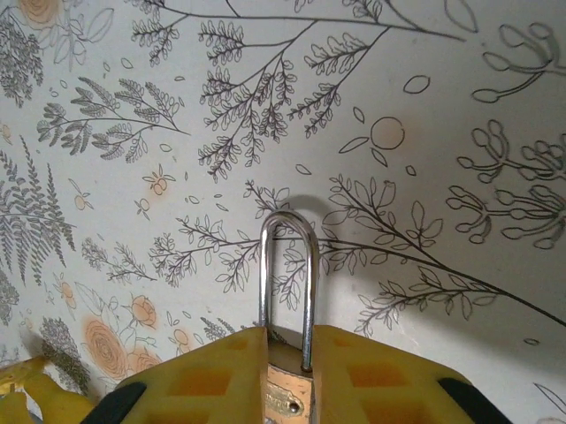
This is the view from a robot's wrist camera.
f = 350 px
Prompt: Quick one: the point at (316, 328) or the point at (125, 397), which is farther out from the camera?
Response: The point at (316, 328)

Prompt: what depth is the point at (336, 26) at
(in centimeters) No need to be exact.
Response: 9 cm

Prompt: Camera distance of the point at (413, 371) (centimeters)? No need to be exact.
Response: 7 cm

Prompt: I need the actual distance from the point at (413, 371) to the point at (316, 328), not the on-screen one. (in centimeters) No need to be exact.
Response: 3 cm

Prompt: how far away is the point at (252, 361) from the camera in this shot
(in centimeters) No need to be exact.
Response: 7 cm

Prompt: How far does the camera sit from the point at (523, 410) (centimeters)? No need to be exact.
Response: 9 cm

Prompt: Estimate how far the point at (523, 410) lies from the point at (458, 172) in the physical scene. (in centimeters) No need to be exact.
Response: 7 cm

